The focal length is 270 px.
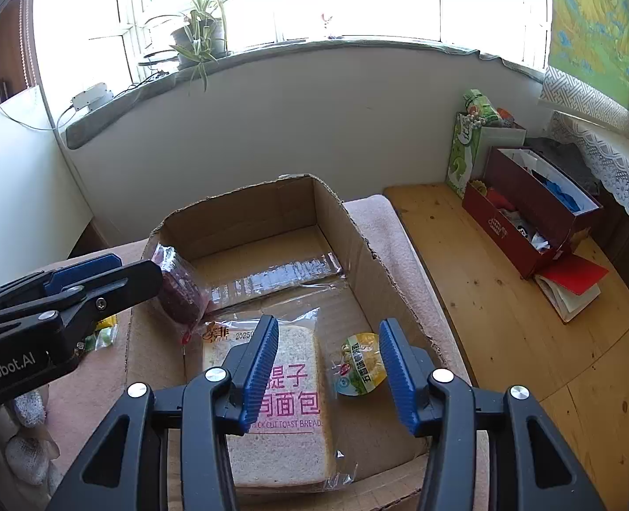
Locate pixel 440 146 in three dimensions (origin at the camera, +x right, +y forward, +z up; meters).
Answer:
(0.366, 0.691, 0.321)

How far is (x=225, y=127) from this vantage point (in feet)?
1.933

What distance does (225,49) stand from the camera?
1.568 ft

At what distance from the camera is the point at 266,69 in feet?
1.661

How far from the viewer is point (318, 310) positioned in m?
0.216

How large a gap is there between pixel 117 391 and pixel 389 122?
2.494ft

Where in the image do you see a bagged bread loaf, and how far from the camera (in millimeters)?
[281, 395], 132 millimeters

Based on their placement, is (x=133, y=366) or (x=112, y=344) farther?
(x=112, y=344)

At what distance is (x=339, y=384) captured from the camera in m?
0.154

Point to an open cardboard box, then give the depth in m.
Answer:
[254, 206], 0.262 m

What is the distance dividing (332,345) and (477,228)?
611mm

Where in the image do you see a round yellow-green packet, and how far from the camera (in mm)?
(362,364), 153 mm

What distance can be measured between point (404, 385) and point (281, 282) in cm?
17.6

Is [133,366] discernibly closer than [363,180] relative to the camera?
Yes

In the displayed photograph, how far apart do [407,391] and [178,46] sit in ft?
1.861

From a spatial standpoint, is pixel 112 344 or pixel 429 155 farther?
pixel 429 155

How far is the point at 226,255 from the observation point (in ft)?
0.897

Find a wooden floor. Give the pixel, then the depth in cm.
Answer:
(501,285), 48.9 cm

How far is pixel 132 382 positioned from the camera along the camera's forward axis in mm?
124

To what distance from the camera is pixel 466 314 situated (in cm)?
46.1

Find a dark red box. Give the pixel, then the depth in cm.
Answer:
(527,215), 49.6 cm

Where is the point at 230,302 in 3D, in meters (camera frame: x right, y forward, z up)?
(-0.074, 0.228, -0.041)
